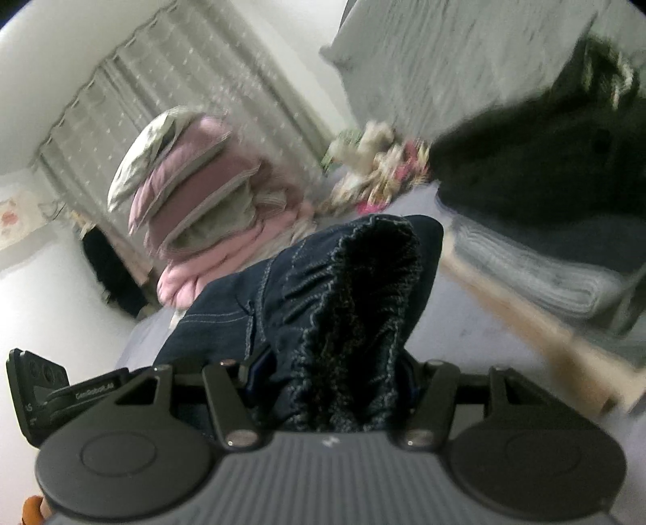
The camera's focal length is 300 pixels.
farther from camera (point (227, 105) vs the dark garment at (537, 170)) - point (227, 105)
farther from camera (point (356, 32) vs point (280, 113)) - point (280, 113)
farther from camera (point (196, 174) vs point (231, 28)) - point (231, 28)
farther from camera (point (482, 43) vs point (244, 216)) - point (244, 216)
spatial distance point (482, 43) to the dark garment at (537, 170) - 43 centimeters
